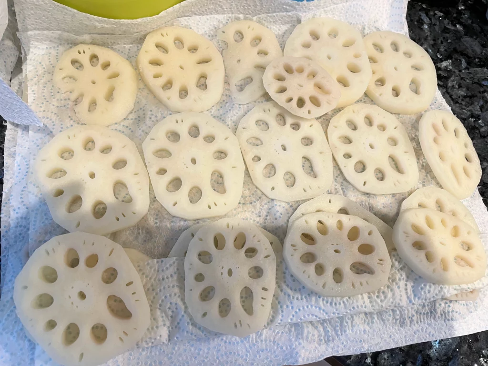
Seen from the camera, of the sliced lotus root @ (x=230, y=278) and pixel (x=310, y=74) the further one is pixel (x=310, y=74).
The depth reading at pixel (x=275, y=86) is 0.331 m.
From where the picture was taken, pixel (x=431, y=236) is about 0.302 m away.
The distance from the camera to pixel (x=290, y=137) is 0.330 m.
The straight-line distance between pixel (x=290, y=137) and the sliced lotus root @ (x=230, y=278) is 0.108 m.
